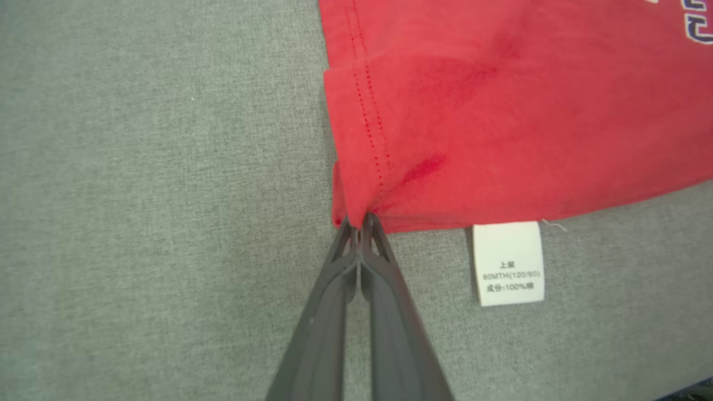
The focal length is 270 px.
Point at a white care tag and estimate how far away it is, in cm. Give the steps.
Pixel: (508, 241)
Endpoints: (506, 223), (511, 303)
Apparent span = sqrt((511 - 506)^2 + (303 - 223)^2) = 80 px
Actual span ≈ 3.1 cm
Distance = focal length * actual span / apparent span = 270 * 3.1 / 80 = 10.5 cm
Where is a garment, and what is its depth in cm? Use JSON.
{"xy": [521, 107], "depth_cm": 12.1}
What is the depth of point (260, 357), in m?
0.096
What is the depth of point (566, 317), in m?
0.107
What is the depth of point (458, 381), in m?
0.100
